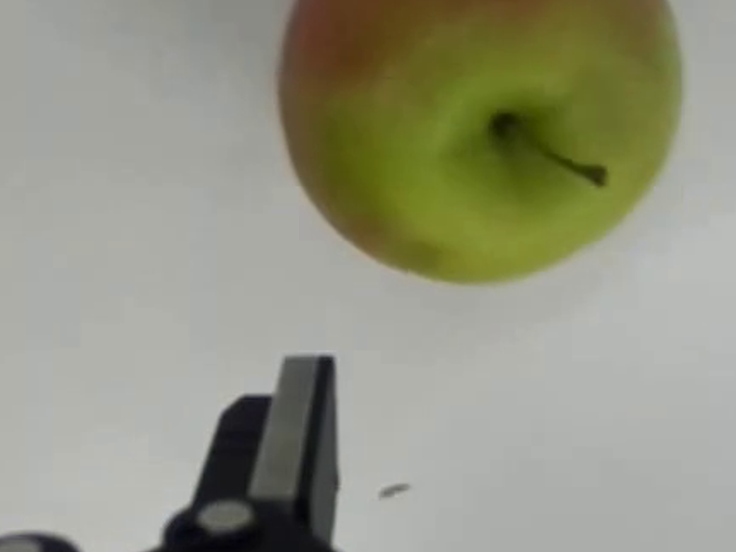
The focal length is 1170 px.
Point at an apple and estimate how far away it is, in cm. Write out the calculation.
Position in the image: (477, 77)
Edges: (279, 80), (680, 80)
Apparent size = 680 - 279 = 401 px
Real size ≈ 6.3 cm
Distance = focal length * real size / apparent size = 1170 * 6.3 / 401 = 18.4 cm
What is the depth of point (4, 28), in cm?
21.5
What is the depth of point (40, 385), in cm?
25.2
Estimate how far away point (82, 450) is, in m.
0.262
